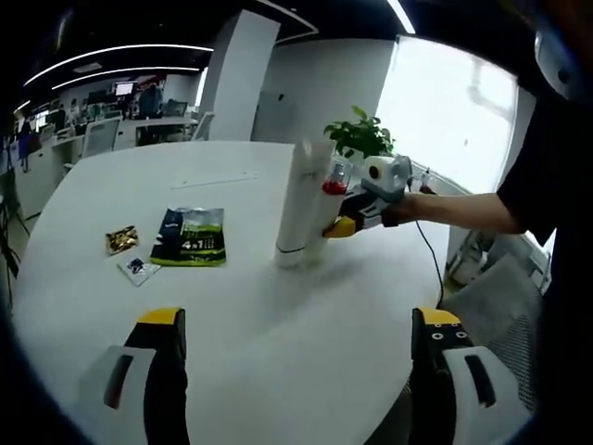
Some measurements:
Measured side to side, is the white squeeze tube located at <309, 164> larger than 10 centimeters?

No

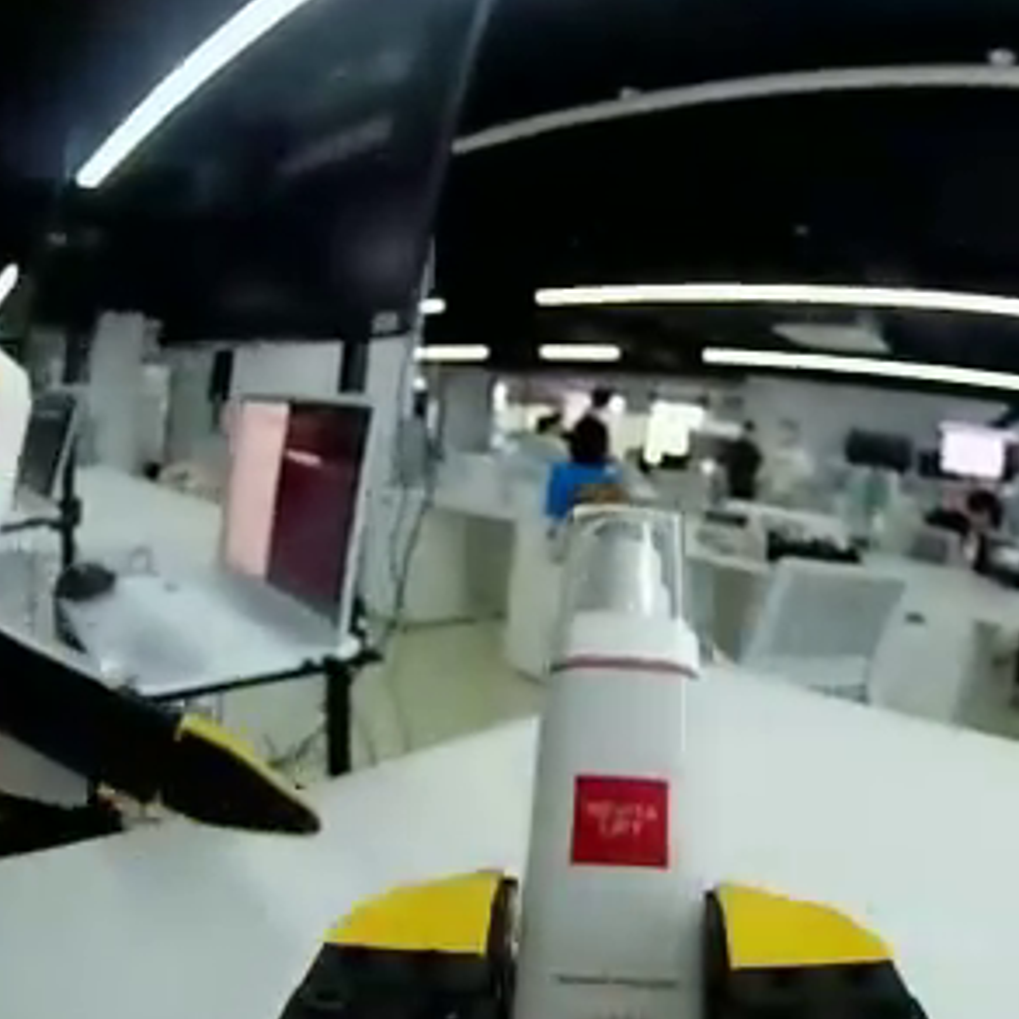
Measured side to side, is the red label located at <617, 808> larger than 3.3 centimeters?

No

